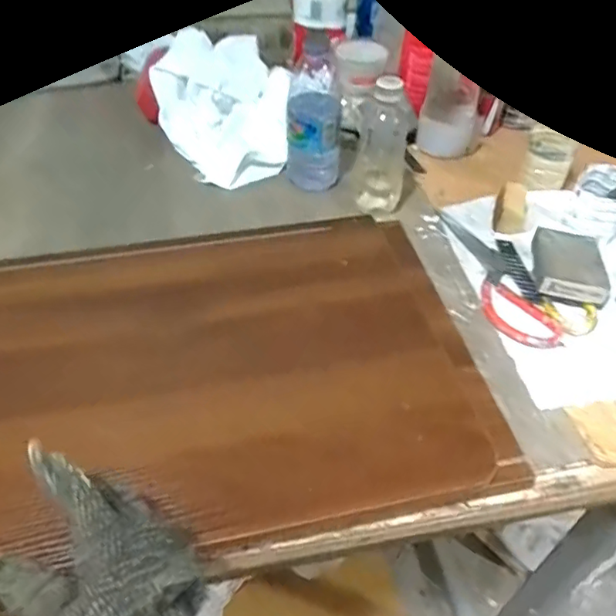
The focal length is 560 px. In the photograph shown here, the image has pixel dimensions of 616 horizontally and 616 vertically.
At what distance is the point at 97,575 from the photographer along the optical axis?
0.306m

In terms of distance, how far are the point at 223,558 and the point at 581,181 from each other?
568 mm

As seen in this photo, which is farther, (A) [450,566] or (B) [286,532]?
(A) [450,566]

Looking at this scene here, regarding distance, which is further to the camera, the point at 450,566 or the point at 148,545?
the point at 450,566

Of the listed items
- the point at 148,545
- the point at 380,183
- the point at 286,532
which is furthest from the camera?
the point at 380,183

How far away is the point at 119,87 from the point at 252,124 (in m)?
0.269

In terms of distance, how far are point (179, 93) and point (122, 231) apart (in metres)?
0.223

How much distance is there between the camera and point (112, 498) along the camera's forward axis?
350mm

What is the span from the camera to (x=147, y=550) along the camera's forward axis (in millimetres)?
323

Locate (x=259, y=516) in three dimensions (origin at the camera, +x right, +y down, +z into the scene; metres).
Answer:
(-0.035, 0.152, 0.406)

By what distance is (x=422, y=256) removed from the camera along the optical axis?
0.653 m

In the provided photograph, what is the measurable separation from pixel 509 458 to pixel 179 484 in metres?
0.265

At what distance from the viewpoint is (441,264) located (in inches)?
25.36

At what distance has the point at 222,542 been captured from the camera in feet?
1.303

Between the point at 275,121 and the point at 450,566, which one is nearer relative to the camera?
the point at 275,121

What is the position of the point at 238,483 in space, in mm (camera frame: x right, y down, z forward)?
(-51, 131, 415)

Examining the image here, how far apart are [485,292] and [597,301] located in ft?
0.363

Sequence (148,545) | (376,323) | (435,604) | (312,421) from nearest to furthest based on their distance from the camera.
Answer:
(148,545)
(312,421)
(376,323)
(435,604)

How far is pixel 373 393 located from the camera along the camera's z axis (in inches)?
18.97

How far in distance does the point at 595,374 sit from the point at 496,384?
99 millimetres

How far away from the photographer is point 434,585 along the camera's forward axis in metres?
1.158

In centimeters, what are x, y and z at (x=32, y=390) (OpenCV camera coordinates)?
(-26.2, 7.9, 53.1)

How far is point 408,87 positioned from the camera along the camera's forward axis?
0.848 metres
